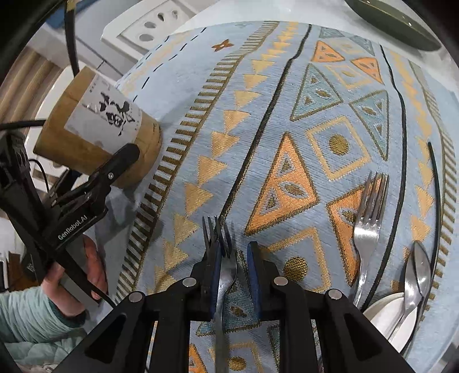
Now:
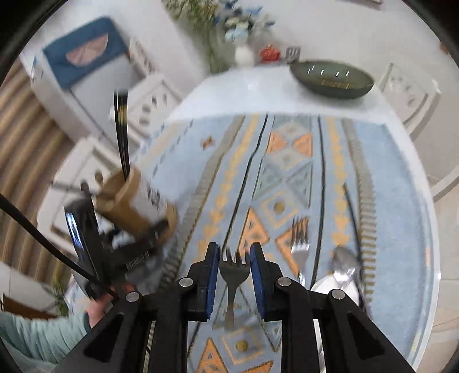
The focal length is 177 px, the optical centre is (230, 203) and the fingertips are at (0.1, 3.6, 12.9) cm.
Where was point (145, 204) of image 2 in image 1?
[96, 123]
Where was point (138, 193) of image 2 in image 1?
[82, 106]
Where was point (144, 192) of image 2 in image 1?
[95, 103]
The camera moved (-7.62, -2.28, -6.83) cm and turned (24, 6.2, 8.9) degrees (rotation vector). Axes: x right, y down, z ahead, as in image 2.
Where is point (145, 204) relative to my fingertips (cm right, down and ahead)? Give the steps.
Same point in image 1: (96, 123)
Lens distortion: too large to triangulate
Depth by eye ~ 20.3 cm
Right of the camera ~ -10.6 cm
Down from the camera ~ 0.2 cm
Offset = (right, down, depth) - fingertips = (-10.6, 0.2, 20.3) - (0.1, 3.6, 12.9) = (-10.7, -3.4, 7.4) cm
Between the fingers? no
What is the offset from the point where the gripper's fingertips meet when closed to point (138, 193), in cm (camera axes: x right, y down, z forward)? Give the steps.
Same point in image 1: (82, 106)
Lens distortion: too large to triangulate
Depth by eye ~ 19.1 cm
Right of the camera ~ -11.0 cm
Down from the camera ~ -1.1 cm
Offset = (right, down, depth) - fingertips = (-11.0, -1.1, 19.1) - (0.1, 3.6, 12.9) = (-11.1, -4.7, 6.2) cm
Between the fingers? no
